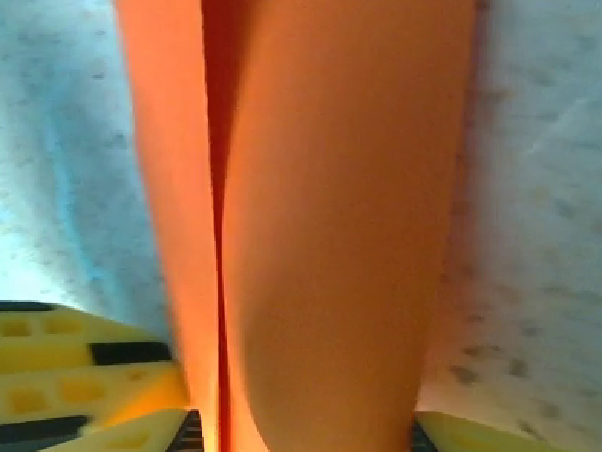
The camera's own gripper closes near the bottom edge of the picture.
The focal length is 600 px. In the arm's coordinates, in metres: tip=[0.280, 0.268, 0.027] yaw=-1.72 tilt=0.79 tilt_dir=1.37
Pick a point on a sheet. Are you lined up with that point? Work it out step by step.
Sheet: at (319, 149)
Spot straight below the gripper: (355, 396)
Error right in the picture ≈ -0.009 m
Error up in the picture ≈ 0.041 m
Picture right, in the arm's axes = (cos(yaw), sin(yaw)) = (cos(-1.72), sin(-1.72)) = (-0.149, -0.989)
Picture up, in the arm's axes = (-sin(yaw), cos(yaw)) = (0.989, -0.149)
Move = error right * picture right + error up * picture up = -0.009 * (-0.149, -0.989) + 0.041 * (0.989, -0.149) = (0.042, 0.003) m
Target = tip + move = (0.280, 0.268) + (0.042, 0.003) = (0.322, 0.271) m
Distance to move = sqrt(0.042^2 + 0.003^2) = 0.042 m
Lined up (within 0.02 m)? 0.042 >= 0.02, so no
